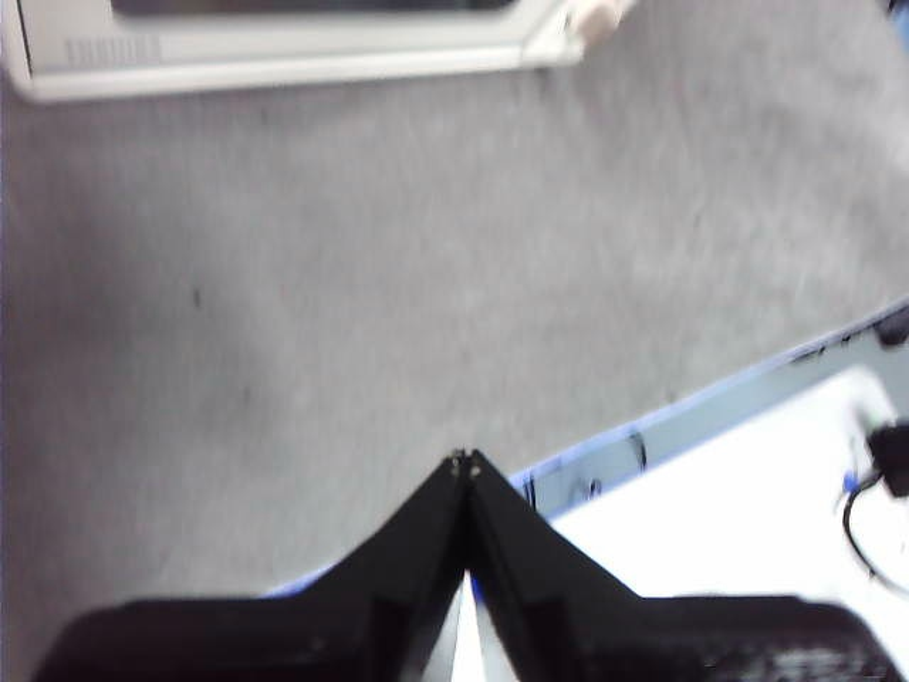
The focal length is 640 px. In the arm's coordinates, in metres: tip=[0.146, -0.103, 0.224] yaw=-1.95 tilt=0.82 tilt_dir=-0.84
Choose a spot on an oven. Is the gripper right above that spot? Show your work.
Oven: at (298, 63)
Where the gripper would land: (269, 549)
Offset right in the picture ≈ -0.016 m, ignoring height (the point only appears right of the landing spot because of the viewpoint)
Offset up in the picture ≈ 0.254 m
Picture right, in the arm's axes = (cos(yaw), sin(yaw)) = (cos(-1.95), sin(-1.95)) = (-0.370, -0.929)
Picture up, in the arm's axes = (-sin(yaw), cos(yaw)) = (0.929, -0.370)
Move = offset right × picture right + offset up × picture up = -0.016 × (-0.370, -0.929) + 0.254 × (0.929, -0.370) = (0.242, -0.079) m
Goal = tip + move = (0.146, -0.103) + (0.242, -0.079) = (0.388, -0.182) m
Length of the move = √(0.242² + (-0.079)²) = 0.255 m
Lined up (within 0.02 m)? 0.255 ≥ 0.02, so no
